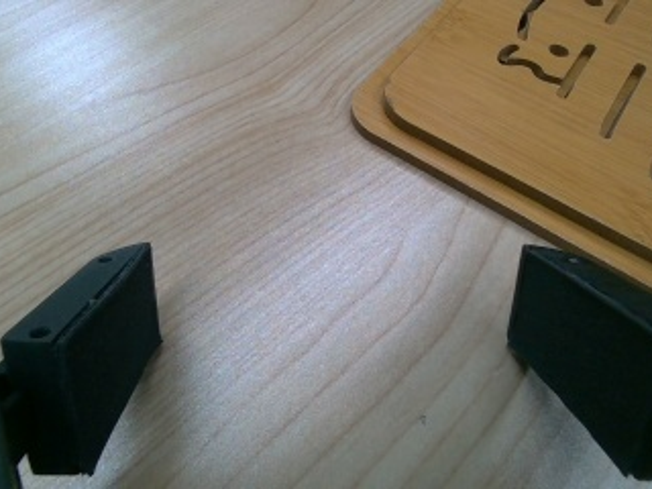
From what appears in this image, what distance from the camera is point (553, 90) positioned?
5.17 inches

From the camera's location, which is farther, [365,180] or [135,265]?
[365,180]

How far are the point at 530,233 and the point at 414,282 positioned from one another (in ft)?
0.111

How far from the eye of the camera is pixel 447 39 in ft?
0.457

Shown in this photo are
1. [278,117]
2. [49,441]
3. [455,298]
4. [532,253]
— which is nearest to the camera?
[49,441]

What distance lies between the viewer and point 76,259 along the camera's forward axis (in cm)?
10.6

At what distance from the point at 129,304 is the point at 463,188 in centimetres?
8.8

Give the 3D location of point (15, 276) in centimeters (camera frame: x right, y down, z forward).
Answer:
(-7.6, 0.8, 10.3)

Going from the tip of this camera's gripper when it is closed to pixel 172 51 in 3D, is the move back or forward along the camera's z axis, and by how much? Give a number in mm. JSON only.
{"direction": "forward", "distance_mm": 29}

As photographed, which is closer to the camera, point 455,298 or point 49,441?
point 49,441

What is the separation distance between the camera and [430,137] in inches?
4.80

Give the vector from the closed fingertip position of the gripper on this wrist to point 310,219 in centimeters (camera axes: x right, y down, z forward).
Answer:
(-0.6, -1.4, 0.1)

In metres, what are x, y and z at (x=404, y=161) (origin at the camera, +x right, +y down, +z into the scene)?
(0.022, -0.023, 0.125)

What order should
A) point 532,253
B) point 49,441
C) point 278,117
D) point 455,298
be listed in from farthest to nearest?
point 278,117
point 455,298
point 532,253
point 49,441

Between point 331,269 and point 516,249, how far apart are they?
0.047m

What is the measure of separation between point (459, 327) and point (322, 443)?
0.132 feet

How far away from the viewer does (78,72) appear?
136 millimetres

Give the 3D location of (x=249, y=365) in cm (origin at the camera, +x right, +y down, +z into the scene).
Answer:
(-1.7, 2.7, 9.7)

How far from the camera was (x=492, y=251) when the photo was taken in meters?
0.114

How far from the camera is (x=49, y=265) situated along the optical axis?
0.105 metres

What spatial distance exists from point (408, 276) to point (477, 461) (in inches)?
1.65

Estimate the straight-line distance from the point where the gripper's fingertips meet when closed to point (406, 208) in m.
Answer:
0.026

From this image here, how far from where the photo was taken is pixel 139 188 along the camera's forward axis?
117 mm

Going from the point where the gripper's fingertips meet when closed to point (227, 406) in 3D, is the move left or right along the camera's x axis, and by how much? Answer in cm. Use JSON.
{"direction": "left", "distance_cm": 2.3}

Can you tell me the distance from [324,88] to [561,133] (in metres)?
0.068

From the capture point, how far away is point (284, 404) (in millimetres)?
94
